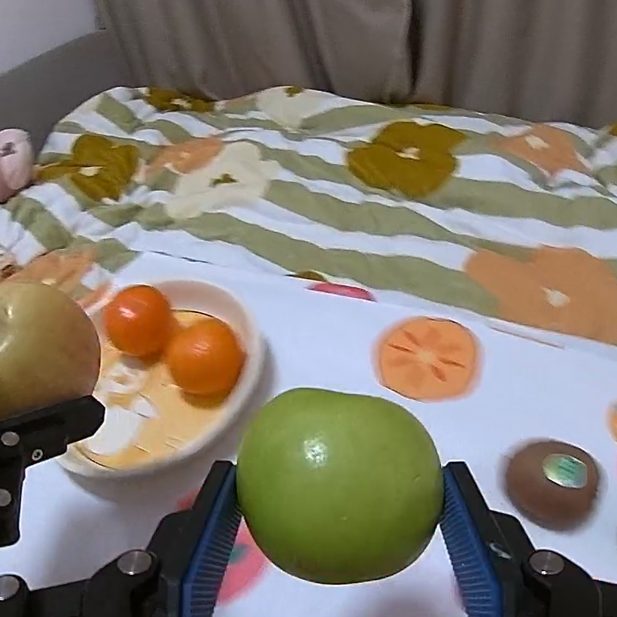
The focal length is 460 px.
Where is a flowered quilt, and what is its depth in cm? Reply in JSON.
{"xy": [574, 236], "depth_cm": 67.9}
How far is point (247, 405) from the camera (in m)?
0.336
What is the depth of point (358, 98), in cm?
115.9
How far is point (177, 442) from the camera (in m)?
0.312
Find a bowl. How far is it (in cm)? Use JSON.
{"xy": [127, 386], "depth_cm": 35.3}
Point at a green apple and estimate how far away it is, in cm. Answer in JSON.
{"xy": [340, 478], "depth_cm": 9.6}
